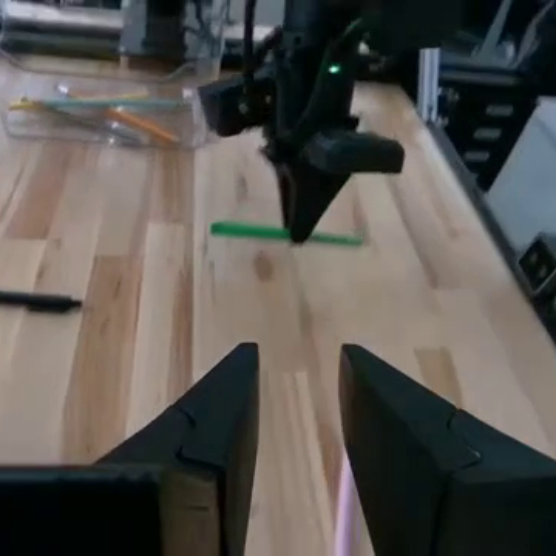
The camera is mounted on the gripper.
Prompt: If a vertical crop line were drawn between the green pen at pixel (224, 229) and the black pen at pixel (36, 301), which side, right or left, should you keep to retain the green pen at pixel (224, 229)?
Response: right

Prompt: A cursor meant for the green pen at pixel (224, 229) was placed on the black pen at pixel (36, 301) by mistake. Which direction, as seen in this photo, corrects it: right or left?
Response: right

